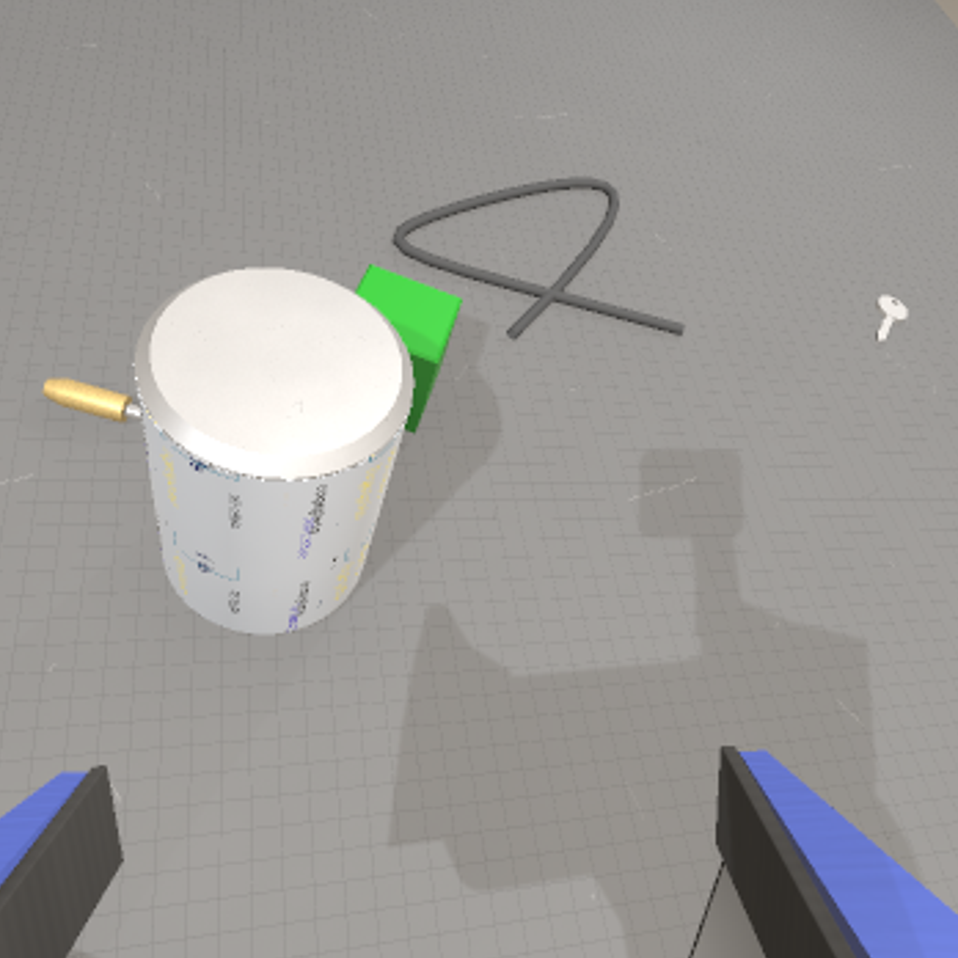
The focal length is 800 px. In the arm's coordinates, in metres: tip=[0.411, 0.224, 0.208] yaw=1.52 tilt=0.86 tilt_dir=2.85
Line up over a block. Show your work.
Block: at (417, 326)
Going straight down, the gripper lands at: (317, 913)
Error right in the picture ≈ 0.020 m
Error up in the picture ≈ 0.203 m
Picture right, in the arm's axes = (cos(yaw), sin(yaw)) = (cos(1.52), sin(1.52)) = (0.051, 0.999)
Picture up, in the arm's axes = (-sin(yaw), cos(yaw)) = (-0.999, 0.051)
Move = error right × picture right + error up × picture up = 0.020 × (0.051, 0.999) + 0.203 × (-0.999, 0.051) = (-0.202, 0.030) m
Goal = tip + move = (0.411, 0.224) + (-0.202, 0.030) = (0.209, 0.254) m
Distance to move = √((-0.202)² + 0.030²) = 0.204 m
Lined up to begin with (within 0.02 m)? 0.204 ≥ 0.02, so no
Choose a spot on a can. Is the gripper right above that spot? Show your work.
Can: at (268, 441)
Going straight down, the gripper lands at: (317, 913)
Error right in the picture ≈ -0.029 m
Error up in the picture ≈ 0.096 m
Picture right, in the arm's axes = (cos(yaw), sin(yaw)) = (cos(1.52), sin(1.52)) = (0.051, 0.999)
Picture up, in the arm's axes = (-sin(yaw), cos(yaw)) = (-0.999, 0.051)
Move = error right × picture right + error up × picture up = -0.029 × (0.051, 0.999) + 0.096 × (-0.999, 0.051) = (-0.097, -0.024) m
Goal = tip + move = (0.411, 0.224) + (-0.097, -0.024) = (0.314, 0.200) m
Distance to move = √((-0.097)² + (-0.024)²) = 0.100 m
Lined up (within 0.02 m)? 0.100 ≥ 0.02, so no
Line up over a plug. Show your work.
Plug: at (92, 400)
Going straight down, the gripper lands at: (317, 913)
Error right in the picture ≈ -0.100 m
Error up in the picture ≈ 0.176 m
Picture right, in the arm's axes = (cos(yaw), sin(yaw)) = (cos(1.52), sin(1.52)) = (0.051, 0.999)
Picture up, in the arm's axes = (-sin(yaw), cos(yaw)) = (-0.999, 0.051)
Move = error right × picture right + error up × picture up = -0.100 × (0.051, 0.999) + 0.176 × (-0.999, 0.051) = (-0.181, -0.091) m
Goal = tip + move = (0.411, 0.224) + (-0.181, -0.091) = (0.230, 0.133) m
Distance to move = √((-0.181)² + (-0.091)²) = 0.203 m
Lined up to begin with (within 0.02 m)? 0.203 ≥ 0.02, so no
